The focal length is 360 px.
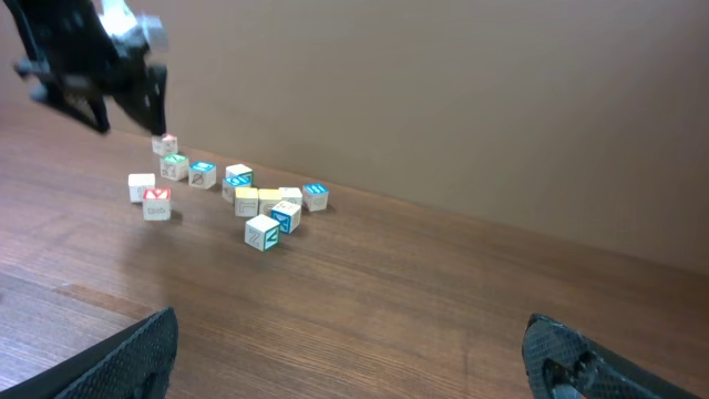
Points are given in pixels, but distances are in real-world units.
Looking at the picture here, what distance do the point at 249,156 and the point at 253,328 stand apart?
411mm

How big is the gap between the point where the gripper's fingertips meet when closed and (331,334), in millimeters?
259

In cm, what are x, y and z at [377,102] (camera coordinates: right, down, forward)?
(4.3, -15.6, 58.6)

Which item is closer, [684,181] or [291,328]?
[291,328]

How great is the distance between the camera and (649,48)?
48.5 centimetres

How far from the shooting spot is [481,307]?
410 millimetres

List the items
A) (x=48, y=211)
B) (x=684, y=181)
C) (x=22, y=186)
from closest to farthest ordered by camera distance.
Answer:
1. (x=48, y=211)
2. (x=22, y=186)
3. (x=684, y=181)

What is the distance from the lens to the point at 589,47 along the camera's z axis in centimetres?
49.8

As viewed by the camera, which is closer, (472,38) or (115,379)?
(115,379)

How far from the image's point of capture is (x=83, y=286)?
333 millimetres

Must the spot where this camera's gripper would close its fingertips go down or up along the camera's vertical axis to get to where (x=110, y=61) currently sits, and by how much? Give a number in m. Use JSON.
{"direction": "up", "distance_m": 0.158}

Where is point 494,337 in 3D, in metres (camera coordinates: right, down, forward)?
(0.149, 0.144, 0.371)

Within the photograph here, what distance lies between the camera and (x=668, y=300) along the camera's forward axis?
0.496 metres

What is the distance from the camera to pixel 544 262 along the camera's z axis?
533 millimetres

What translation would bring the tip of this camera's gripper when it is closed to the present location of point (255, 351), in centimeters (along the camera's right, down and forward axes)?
(-8.1, 9.6, 20.9)

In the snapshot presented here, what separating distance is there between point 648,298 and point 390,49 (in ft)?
1.679

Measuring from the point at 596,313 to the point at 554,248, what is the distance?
0.496ft

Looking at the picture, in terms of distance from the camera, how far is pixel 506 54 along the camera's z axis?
522 millimetres

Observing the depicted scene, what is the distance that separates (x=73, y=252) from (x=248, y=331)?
0.703ft

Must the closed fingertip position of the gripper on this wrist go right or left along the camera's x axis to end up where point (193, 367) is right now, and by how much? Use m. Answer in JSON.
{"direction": "left", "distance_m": 0.124}

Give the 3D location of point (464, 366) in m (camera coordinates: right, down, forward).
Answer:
(0.105, 0.155, 0.329)

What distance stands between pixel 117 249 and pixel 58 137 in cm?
38.4

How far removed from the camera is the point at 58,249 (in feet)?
1.218

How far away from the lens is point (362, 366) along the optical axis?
310 millimetres

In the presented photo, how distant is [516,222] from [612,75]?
0.258 meters

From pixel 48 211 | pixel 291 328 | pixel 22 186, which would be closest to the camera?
pixel 291 328
